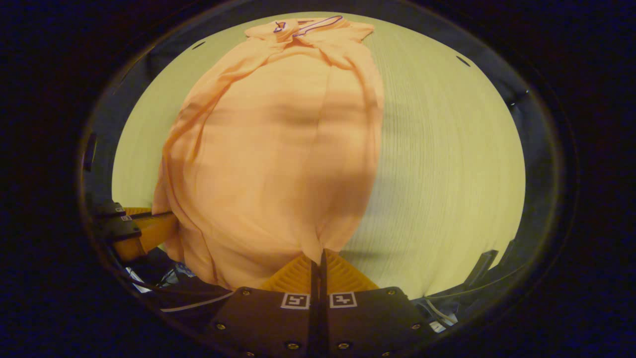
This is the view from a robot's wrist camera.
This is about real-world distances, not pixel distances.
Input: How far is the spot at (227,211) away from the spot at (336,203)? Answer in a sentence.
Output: The vector from the spot at (227,211) to the spot at (336,203) has a length of 9.9 cm.
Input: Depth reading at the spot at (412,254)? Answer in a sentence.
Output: Looking through the camera, the spot at (412,254) is about 12.3 cm away.
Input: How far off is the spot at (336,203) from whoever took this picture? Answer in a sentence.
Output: Along the camera's viewing axis, the spot at (336,203) is 13.0 cm out.
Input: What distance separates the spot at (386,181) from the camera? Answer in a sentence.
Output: The z-distance from the camera to the spot at (386,181) is 12.9 cm.
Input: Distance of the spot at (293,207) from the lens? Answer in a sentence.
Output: The photo places the spot at (293,207) at a depth of 12.9 cm.
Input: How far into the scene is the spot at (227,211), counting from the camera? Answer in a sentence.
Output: The range from the camera to the spot at (227,211) is 12.8 cm.
